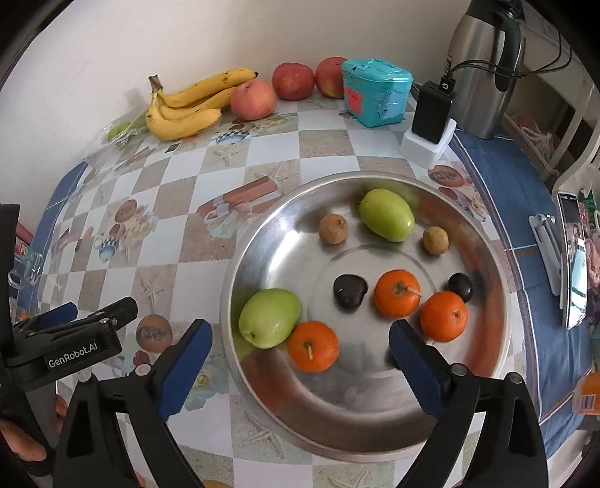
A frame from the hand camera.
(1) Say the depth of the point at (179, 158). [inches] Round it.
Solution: 11
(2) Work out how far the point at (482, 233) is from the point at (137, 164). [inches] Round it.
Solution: 20
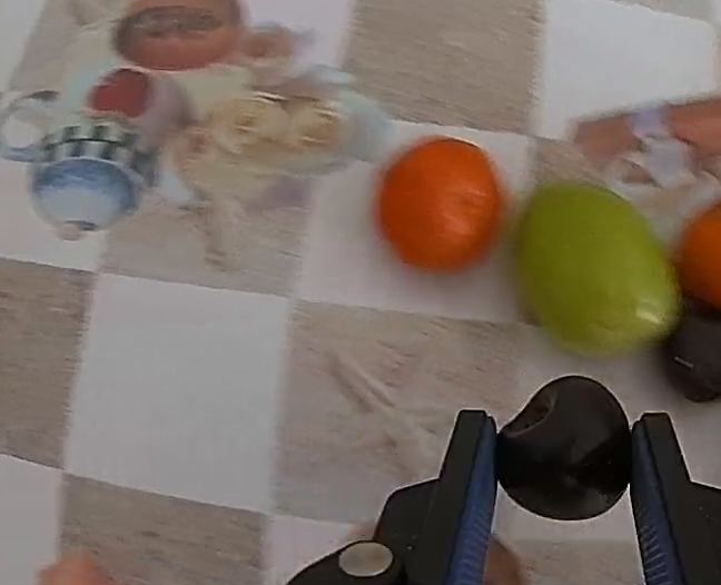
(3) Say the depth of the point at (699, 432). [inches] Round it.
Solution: 7
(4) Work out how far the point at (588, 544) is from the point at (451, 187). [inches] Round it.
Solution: 4
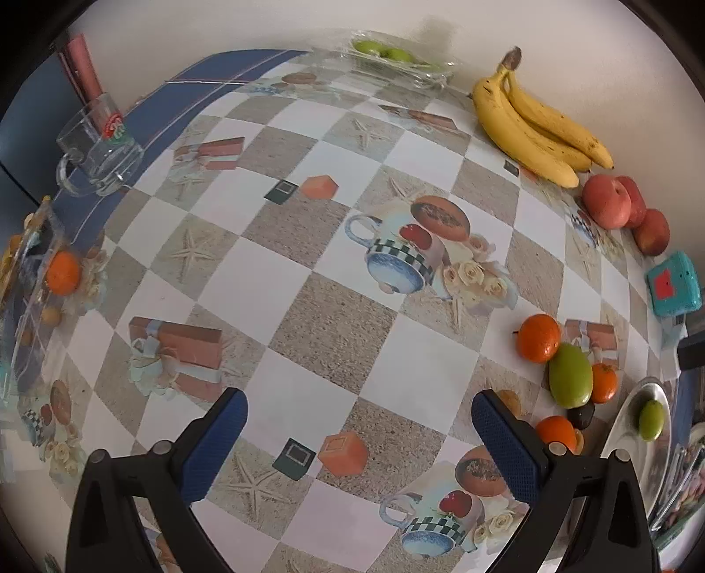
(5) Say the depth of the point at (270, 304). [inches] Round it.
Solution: 7
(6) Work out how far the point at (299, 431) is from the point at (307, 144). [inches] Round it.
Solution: 9
